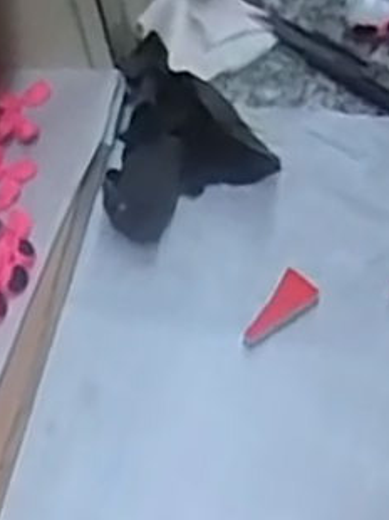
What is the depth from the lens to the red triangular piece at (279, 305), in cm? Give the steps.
Opposite edges: (299, 271), (247, 347)
Actual size across the view: about 3.3 cm
Apparent size = sqrt((299 - 247)^2 + (347 - 271)^2) = 92 px
Focal length: about 1140 px
Depth = focal length * actual size / apparent size = 1140 * 3.3 / 92 = 40.9 cm
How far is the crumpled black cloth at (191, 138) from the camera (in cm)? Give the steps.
Opposite edges: (141, 40), (263, 180)
Actual size across the view: about 7.2 cm
Apparent size = sqrt((263 - 141)^2 + (180 - 40)^2) = 186 px
Depth = focal length * actual size / apparent size = 1140 * 7.2 / 186 = 44.1 cm
